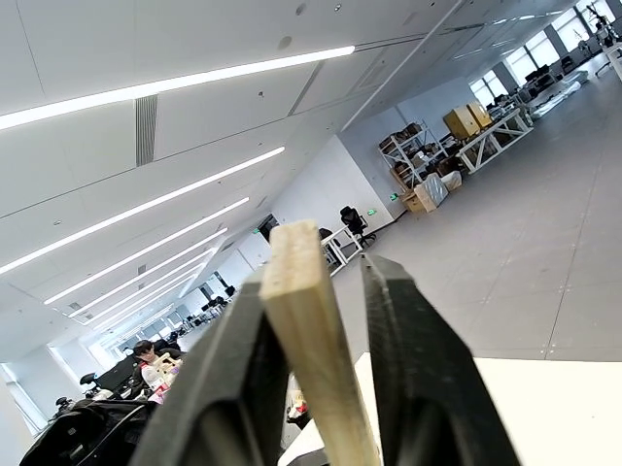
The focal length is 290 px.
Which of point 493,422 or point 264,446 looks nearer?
point 493,422

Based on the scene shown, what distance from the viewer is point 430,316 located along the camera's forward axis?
61 millimetres

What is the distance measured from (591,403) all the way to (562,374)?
0.218 feet

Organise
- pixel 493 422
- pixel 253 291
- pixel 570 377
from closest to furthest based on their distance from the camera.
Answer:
pixel 493 422
pixel 253 291
pixel 570 377

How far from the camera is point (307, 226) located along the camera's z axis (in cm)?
8.8

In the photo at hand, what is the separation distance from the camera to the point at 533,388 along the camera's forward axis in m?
0.453

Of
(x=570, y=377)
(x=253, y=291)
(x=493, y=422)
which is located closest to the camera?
(x=493, y=422)

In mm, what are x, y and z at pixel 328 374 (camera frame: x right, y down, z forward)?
(1, 31, 73)

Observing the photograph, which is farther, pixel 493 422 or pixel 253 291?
pixel 253 291

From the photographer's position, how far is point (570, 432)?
36.4cm

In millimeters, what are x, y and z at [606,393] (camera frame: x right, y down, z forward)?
(369, 191, 374)

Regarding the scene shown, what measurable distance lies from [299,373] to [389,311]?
28mm

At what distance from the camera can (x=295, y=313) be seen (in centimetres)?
6.4

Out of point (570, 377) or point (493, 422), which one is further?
point (570, 377)

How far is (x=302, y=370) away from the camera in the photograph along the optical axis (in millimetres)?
72

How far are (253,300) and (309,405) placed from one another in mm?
35

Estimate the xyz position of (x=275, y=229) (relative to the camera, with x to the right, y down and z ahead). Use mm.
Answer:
(-15, -6, 95)

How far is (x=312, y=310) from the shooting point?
6.4 centimetres

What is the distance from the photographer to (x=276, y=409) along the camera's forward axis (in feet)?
0.274

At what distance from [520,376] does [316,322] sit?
0.567m

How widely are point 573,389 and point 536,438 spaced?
9.1 centimetres

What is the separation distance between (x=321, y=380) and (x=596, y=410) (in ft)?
1.600

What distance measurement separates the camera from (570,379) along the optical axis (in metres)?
0.428
